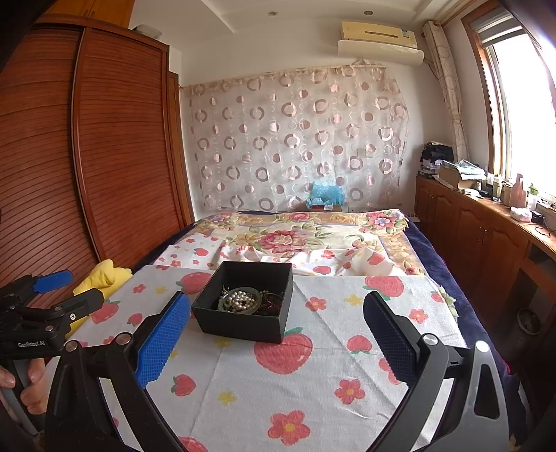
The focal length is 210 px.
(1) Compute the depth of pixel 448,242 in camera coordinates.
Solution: 129.2 cm.
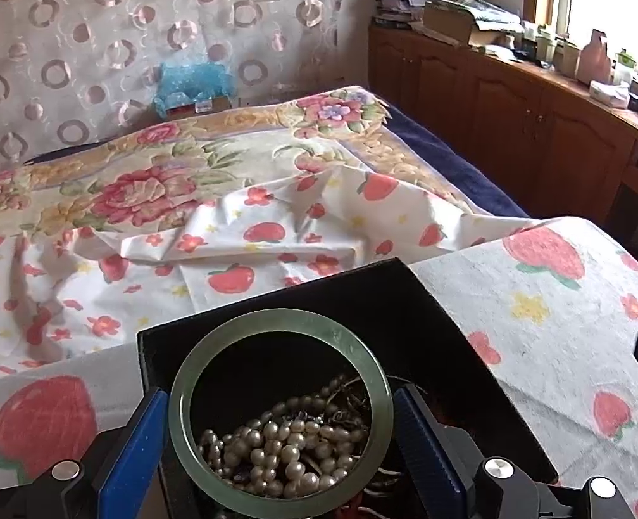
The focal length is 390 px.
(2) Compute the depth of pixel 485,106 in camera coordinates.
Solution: 140.0 cm.
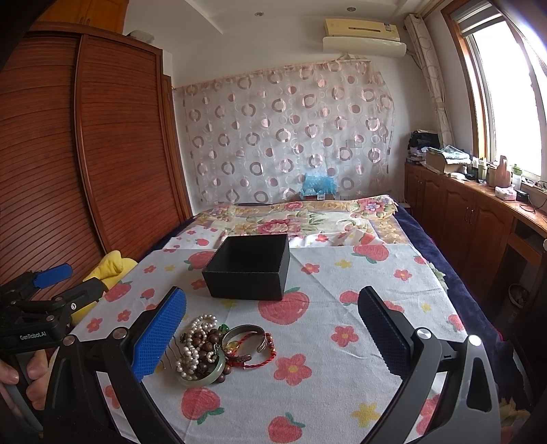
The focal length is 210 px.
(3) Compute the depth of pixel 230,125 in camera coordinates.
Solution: 202.3 cm.
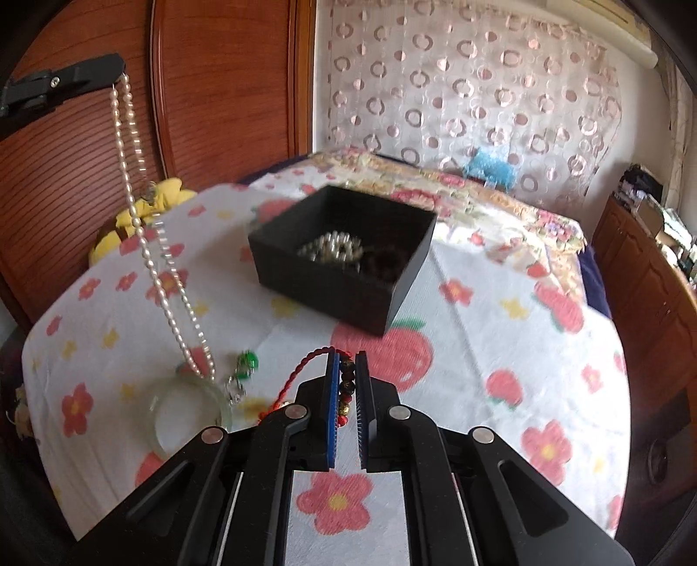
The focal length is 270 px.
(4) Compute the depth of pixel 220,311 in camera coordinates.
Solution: 22.2 cm.
